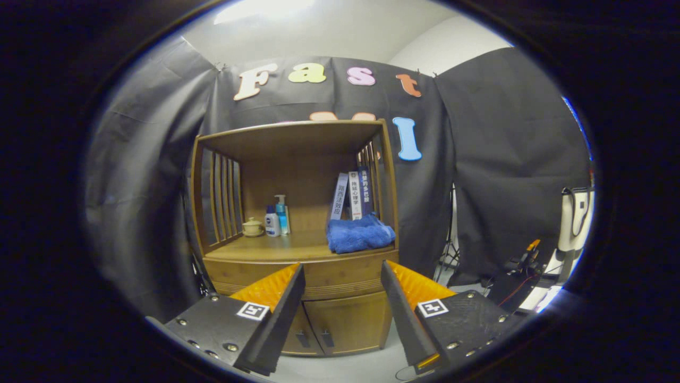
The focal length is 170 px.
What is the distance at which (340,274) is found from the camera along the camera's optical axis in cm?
38.9

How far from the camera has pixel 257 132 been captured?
0.42 metres

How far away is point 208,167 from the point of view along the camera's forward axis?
704 millimetres

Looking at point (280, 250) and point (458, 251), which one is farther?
point (458, 251)

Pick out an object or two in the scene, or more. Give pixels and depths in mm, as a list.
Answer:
- drawer (340,276): 389 mm
- pump bottle (281,214): 659 mm
- small lidded cup (252,227): 614 mm
- countertop (281,246): 507 mm
- folded blue towel (360,234): 412 mm

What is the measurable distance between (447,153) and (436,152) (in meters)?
0.15

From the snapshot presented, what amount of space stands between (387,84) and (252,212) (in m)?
1.26

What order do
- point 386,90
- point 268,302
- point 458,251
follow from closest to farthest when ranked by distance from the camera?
point 268,302 → point 386,90 → point 458,251

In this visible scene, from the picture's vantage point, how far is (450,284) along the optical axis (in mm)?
1020

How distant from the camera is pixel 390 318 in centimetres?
43.3

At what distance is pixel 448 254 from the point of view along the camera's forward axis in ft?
3.68

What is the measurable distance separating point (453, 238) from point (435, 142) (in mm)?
813

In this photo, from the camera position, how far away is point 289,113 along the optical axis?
0.80 meters

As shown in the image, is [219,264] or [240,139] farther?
[240,139]

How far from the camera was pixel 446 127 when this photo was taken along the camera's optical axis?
1.03 m

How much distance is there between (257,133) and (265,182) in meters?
0.34

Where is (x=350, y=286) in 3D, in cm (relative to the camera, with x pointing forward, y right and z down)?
(39.3, 1.6, 25.9)

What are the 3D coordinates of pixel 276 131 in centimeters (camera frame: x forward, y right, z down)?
(44.1, -19.7, -22.2)
